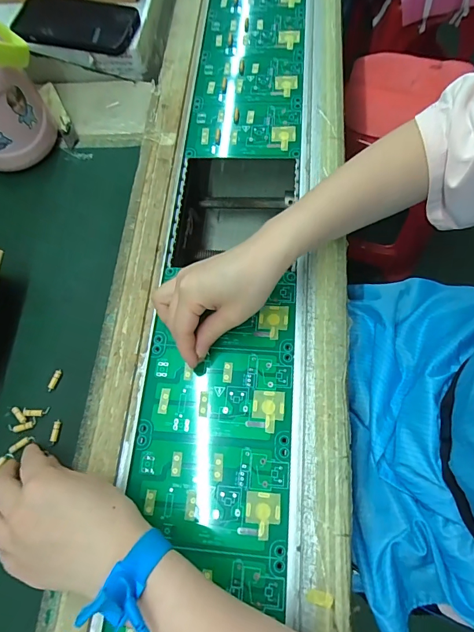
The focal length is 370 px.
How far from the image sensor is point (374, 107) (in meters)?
0.841

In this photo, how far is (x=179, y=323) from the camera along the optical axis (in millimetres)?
309

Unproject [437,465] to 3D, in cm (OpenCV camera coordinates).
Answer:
(20.9, 15.5, 38.1)

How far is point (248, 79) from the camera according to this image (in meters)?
0.481

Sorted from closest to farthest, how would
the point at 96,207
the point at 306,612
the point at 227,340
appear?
the point at 306,612 < the point at 227,340 < the point at 96,207

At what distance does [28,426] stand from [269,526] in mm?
227

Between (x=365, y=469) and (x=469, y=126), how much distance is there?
1.182 feet

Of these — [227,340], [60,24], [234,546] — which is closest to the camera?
[234,546]

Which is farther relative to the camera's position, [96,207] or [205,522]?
[96,207]

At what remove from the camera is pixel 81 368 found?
35.1 centimetres

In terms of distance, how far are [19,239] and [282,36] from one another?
425 mm

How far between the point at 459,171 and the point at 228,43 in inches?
14.74

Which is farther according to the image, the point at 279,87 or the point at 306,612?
the point at 279,87

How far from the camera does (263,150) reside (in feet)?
1.443

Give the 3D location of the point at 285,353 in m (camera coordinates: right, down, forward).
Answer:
(0.046, 0.036, 0.353)

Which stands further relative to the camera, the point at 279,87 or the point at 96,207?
the point at 279,87

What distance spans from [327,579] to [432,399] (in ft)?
0.715

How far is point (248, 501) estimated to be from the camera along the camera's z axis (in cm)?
30.9

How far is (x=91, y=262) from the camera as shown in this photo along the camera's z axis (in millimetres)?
387

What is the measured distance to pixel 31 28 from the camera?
46.3cm

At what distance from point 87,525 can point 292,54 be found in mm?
566

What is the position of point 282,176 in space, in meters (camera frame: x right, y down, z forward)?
(0.066, -0.200, 0.536)

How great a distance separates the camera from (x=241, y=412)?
336 millimetres
